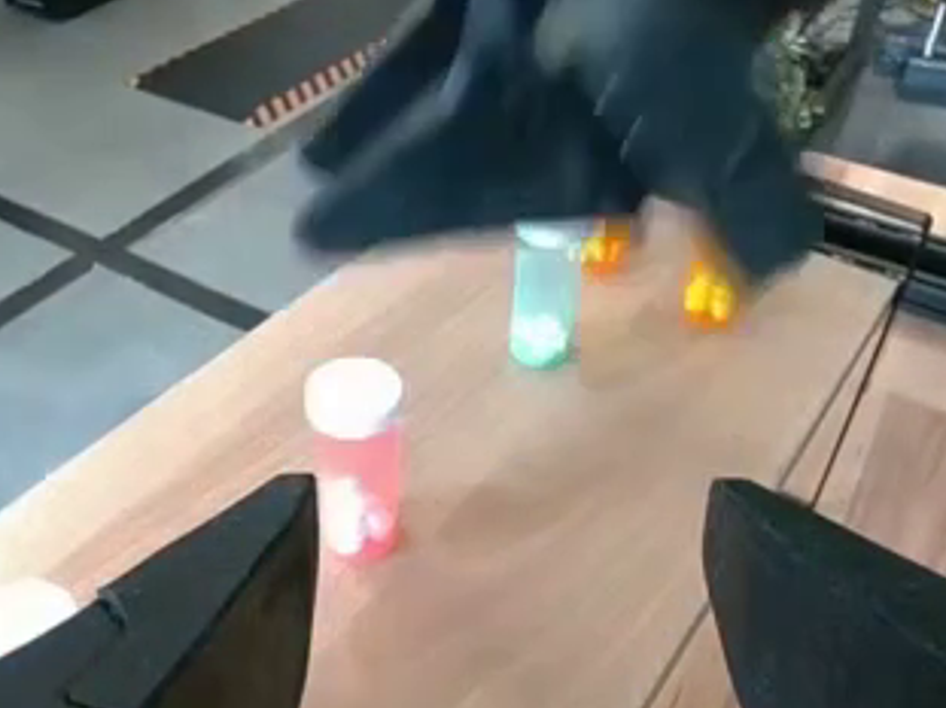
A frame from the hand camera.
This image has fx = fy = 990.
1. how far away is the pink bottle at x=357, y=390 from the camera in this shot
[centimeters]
Estimated at 26.8 cm.
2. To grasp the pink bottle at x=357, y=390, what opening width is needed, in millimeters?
Something like 24 mm.
